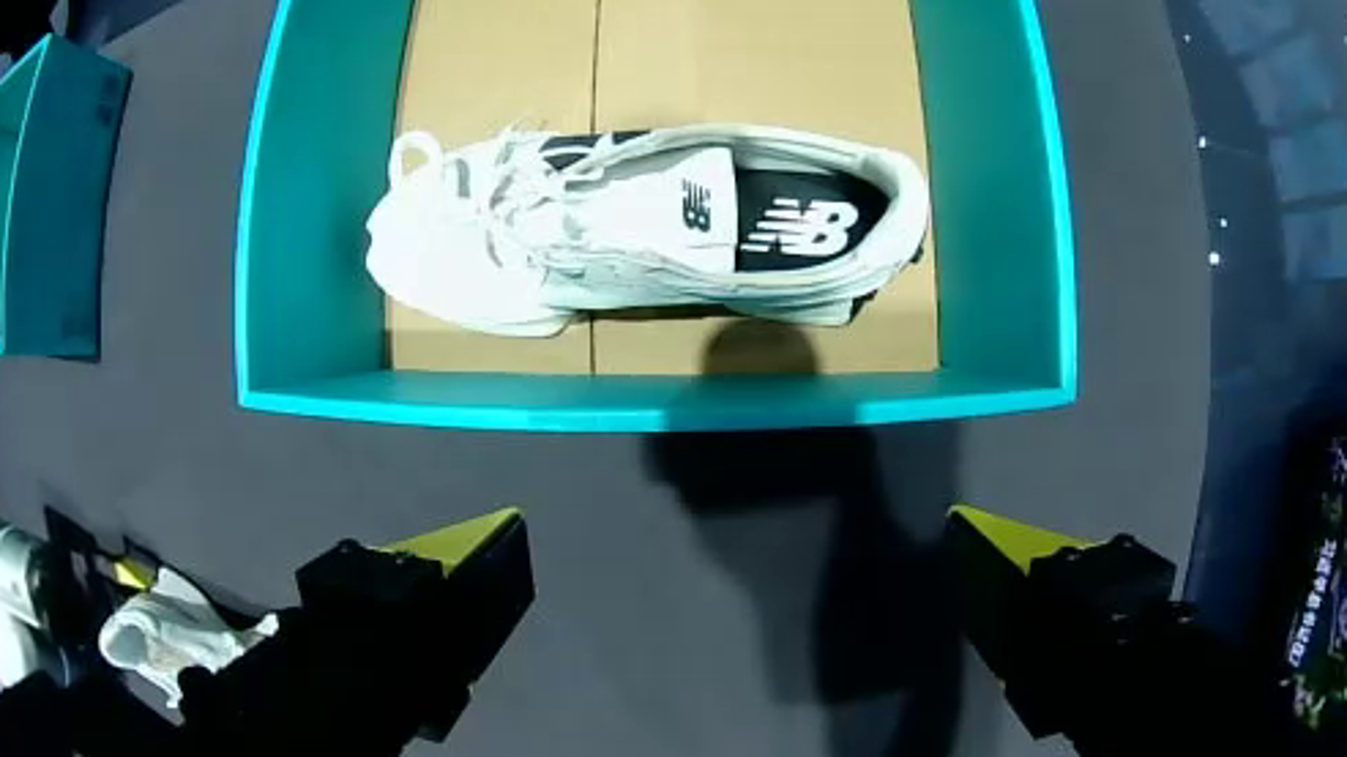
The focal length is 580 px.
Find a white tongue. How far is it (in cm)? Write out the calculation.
Position in the image: (665, 203)
Opposite edges: (575, 209), (736, 209)
Apparent size = 736 − 575 = 161 px
Actual size ≈ 6.9 cm
Distance = focal length × actual size / apparent size = 580 × 6.9 / 161 = 24.9 cm
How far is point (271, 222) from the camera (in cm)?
21.1
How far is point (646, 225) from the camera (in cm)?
24.0
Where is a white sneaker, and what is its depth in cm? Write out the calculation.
Position in the image: (520, 230)
Opposite edges: (644, 133), (649, 306)
Apparent size = √((649 − 644)² + (306 − 133)²) = 173 px
Actual size ≈ 7.4 cm
Distance = focal length × actual size / apparent size = 580 × 7.4 / 173 = 24.8 cm
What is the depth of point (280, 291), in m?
0.22
